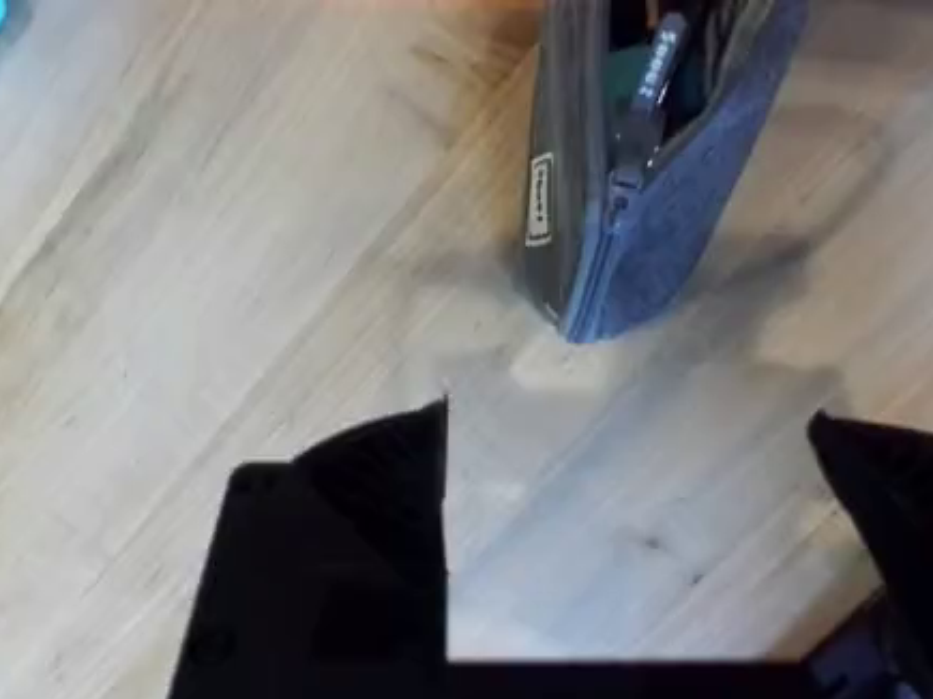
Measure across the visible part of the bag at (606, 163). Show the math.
Actual size ≈ 8.4 cm
Endpoints: (531, 157), (738, 176)
Apparent size = √((738 − 531)² + (176 − 157)²) = 208 px
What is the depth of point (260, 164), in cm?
39.2
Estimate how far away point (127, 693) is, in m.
0.439
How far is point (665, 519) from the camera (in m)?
0.378
